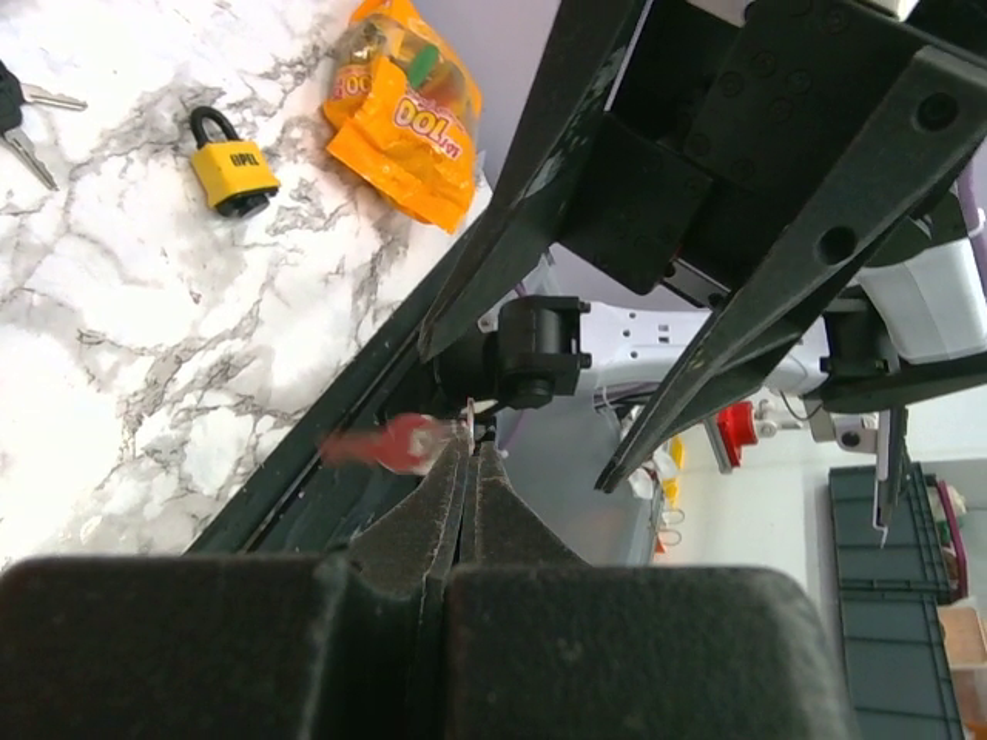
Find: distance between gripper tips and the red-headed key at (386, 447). I estimate 0.357 metres.
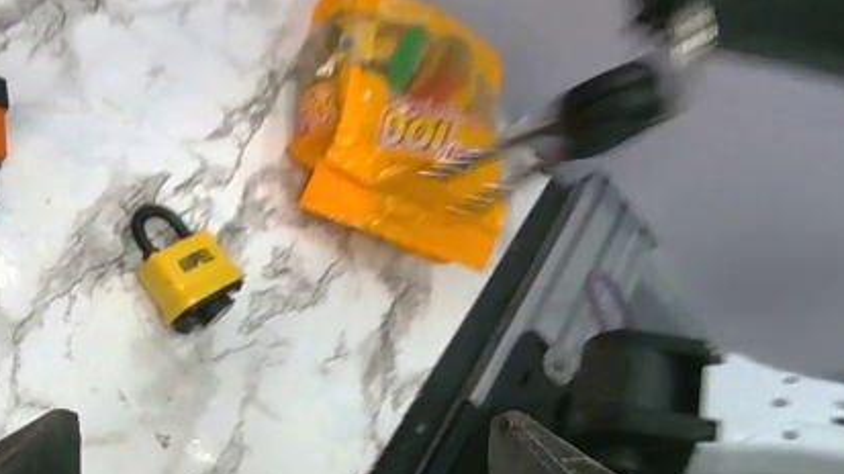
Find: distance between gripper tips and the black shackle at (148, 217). I estimate 0.304 metres.
